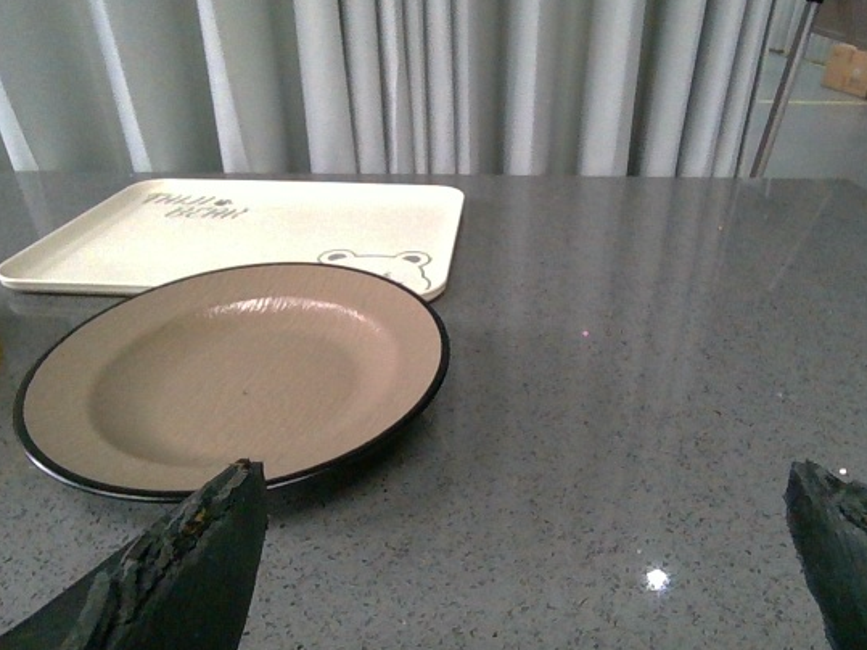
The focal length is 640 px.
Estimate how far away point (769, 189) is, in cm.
76.6
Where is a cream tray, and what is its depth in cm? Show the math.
Pixel: (237, 232)
Edges: (47, 235), (454, 241)
Span in pixels = sqrt((454 - 47)**2 + (241 - 235)**2) = 407 px
Real span ~ 37.3 cm
Depth = focal length * real span / span in pixels = 640 * 37.3 / 407 = 58.7 cm
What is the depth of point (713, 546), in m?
0.294
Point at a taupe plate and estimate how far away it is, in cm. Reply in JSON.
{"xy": [221, 367], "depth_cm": 38.9}
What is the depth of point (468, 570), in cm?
28.2
